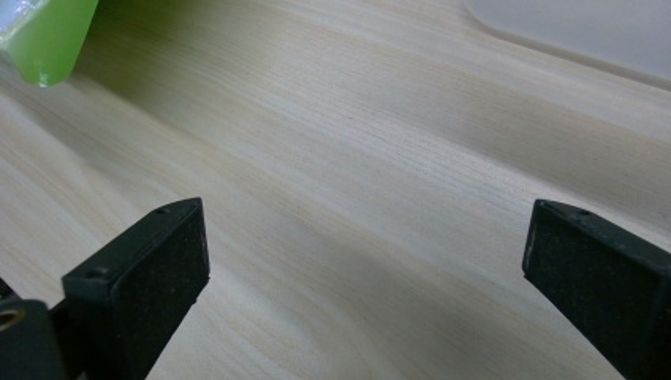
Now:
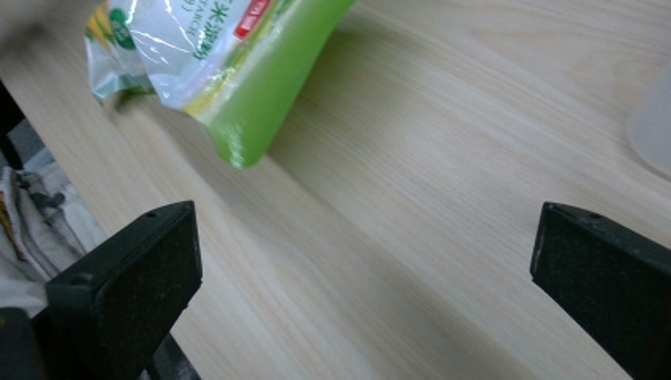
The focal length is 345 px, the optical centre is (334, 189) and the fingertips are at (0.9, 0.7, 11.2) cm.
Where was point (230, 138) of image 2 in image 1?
[35, 62]
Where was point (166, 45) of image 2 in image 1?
out of view
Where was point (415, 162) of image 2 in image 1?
[274, 73]
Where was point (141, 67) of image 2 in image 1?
out of view
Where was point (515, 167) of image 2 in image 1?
[370, 57]
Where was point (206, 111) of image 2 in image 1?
[6, 37]
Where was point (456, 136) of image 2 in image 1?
[312, 40]
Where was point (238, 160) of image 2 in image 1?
[44, 79]
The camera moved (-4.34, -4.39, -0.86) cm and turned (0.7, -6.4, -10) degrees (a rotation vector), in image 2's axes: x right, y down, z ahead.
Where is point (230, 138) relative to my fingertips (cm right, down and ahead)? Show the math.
Same point in image 1: (35, 62)
Lens distortion: small
With the camera's turn undone = (35, 62) rotated by (-0.7, 6.4, 10) degrees = (121, 34)
Parallax in x = 121 - 230 = -109 px
Pixels from centre = 121 - 334 = -213 px
Depth = (focal length * move right - pixels from centre * move ahead) / parallax = (345 * (-4.34) - (-213) * (-0.86)) / (-109) = (-1497.3 - 183.18) / (-109) = -1680.48 / (-109) = 15.4 cm
Right of the camera = (x - centre x) * depth / focal length = (230 - 334) * 15.4 / 345 = -4.6 cm
Down from the camera = (y - centre y) * depth / focal length = (138 - 189) * 15.4 / 345 = -2.3 cm
Offset = (right, down, depth) - fingertips = (-4.6, -2.3, 15.4) - (0.9, 0.7, 11.2) = (-5.5, -3.0, 4.2) cm
Would closing now pinch that exact spot? no
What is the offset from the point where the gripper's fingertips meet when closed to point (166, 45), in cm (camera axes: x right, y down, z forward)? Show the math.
Same point in image 1: out of view, so can't triangulate
Estimated depth: about 19.7 cm
Right of the camera = (x - centre x) * depth / focal length = (166 - 334) * 19.7 / 345 = -9.6 cm
Down from the camera = (y - centre y) * depth / focal length = (45 - 189) * 19.7 / 345 = -8.2 cm
Offset = (right, down, depth) - fingertips = (-9.6, -8.2, 19.7) - (0.9, 0.7, 11.2) = (-10.5, -8.9, 8.5) cm
Would closing now pinch that exact spot? no
